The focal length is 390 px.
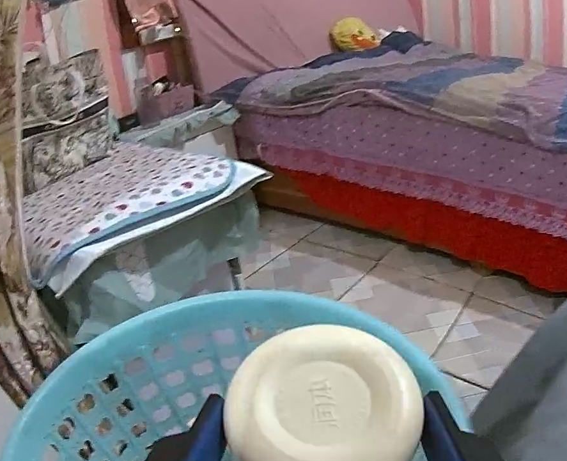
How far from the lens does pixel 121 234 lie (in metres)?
0.511

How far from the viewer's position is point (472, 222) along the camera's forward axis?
96.3 cm

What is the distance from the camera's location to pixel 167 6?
52.31 inches

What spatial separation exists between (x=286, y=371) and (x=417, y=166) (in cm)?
98.0

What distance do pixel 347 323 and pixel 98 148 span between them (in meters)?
0.899

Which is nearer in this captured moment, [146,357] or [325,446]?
[325,446]

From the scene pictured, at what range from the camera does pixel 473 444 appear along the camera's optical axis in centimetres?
7.6

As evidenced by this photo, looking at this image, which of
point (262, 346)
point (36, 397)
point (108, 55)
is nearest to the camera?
point (262, 346)

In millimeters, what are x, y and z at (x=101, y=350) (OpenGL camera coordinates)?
(-124, -75, -236)

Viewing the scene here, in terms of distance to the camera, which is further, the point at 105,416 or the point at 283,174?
the point at 283,174

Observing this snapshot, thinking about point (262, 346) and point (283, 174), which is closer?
point (262, 346)

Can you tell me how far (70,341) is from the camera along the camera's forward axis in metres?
0.485

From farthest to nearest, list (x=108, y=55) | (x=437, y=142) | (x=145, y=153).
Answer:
1. (x=108, y=55)
2. (x=437, y=142)
3. (x=145, y=153)

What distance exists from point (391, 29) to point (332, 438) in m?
2.706

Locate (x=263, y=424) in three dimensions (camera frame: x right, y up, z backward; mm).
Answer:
(-6, -52, -98)

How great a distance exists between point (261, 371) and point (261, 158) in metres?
1.311

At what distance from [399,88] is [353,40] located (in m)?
1.061

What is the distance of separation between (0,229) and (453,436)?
457mm

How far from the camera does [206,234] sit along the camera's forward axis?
650mm

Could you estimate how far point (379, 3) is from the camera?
88.38 inches

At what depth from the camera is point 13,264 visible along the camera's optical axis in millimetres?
377

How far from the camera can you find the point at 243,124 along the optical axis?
4.473 ft

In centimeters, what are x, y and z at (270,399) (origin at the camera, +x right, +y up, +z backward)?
(-0.4, -4.8, -10.5)
